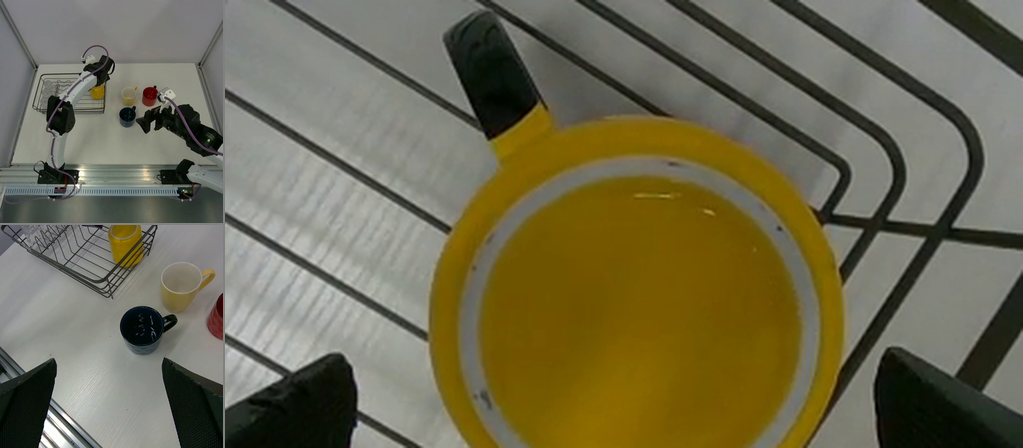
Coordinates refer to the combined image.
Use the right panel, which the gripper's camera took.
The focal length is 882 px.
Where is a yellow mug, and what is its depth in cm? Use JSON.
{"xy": [638, 315], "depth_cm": 17.0}
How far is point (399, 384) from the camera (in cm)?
27.2
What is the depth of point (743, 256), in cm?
16.8
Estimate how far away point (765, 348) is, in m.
0.170
